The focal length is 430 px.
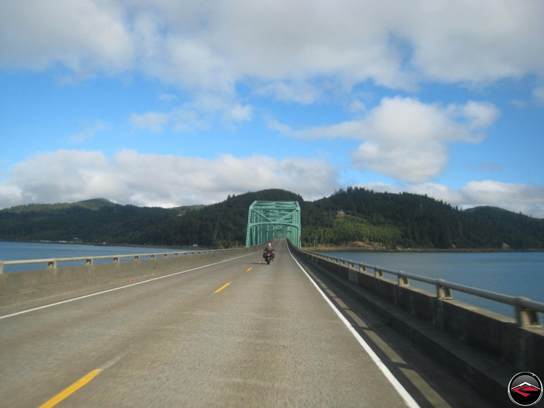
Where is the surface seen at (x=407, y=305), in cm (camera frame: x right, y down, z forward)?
(294, 221, 934)

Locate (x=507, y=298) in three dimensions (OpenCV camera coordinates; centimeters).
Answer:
(281, 113, 511)

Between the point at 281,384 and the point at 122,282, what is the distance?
1347cm

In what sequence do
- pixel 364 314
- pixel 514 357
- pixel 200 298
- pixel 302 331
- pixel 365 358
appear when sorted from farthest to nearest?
pixel 200 298
pixel 364 314
pixel 302 331
pixel 365 358
pixel 514 357

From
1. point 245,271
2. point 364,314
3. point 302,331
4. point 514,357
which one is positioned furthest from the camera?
point 245,271

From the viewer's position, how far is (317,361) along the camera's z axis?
6.11 metres

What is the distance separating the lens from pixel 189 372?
5.38 metres

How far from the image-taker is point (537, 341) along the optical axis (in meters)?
4.41

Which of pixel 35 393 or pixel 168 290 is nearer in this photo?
pixel 35 393

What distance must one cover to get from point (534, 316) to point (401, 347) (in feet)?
8.32

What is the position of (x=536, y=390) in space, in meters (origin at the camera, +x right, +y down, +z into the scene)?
(2.54, 1.79, 4.12)

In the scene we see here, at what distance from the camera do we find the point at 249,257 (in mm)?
51094

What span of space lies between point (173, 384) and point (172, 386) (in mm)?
67

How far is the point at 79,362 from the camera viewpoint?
5645 millimetres

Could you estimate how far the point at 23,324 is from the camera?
26.9 ft

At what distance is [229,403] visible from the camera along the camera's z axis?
14.1 ft

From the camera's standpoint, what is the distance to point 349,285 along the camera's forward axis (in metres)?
16.2

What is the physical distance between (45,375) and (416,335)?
557 cm

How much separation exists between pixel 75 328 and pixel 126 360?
8.57ft

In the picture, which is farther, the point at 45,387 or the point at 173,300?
the point at 173,300

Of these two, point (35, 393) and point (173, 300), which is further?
point (173, 300)

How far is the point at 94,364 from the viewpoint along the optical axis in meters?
5.56

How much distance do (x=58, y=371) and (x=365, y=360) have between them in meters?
4.07
